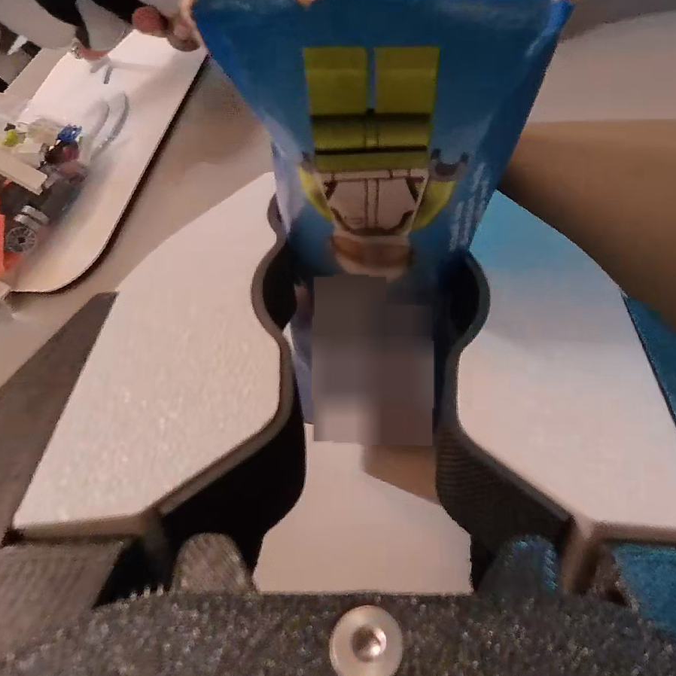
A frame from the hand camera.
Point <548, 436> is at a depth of 3in.
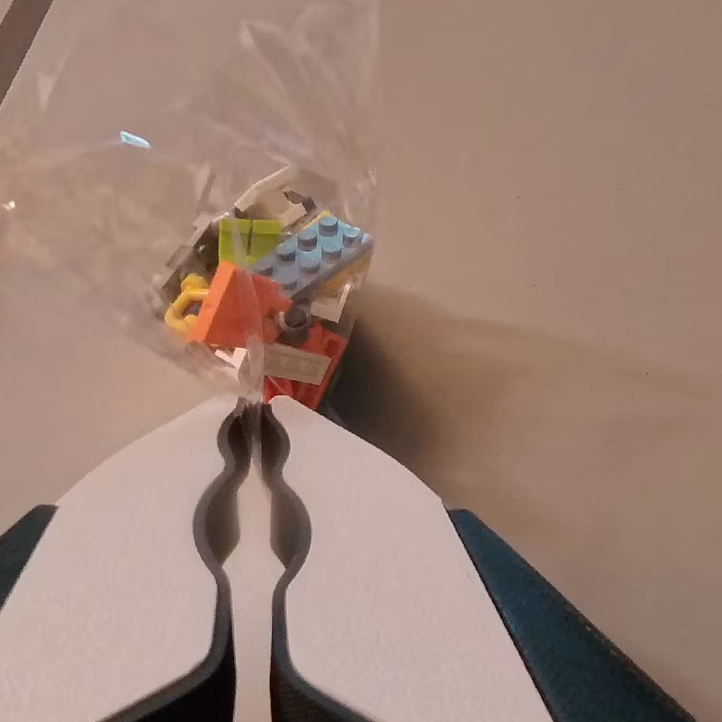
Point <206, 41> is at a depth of 14in.
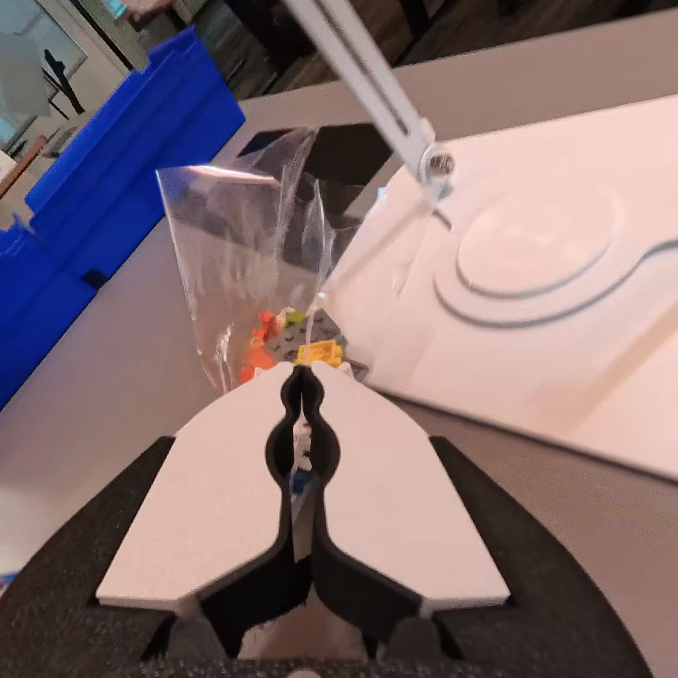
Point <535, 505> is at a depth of 6in.
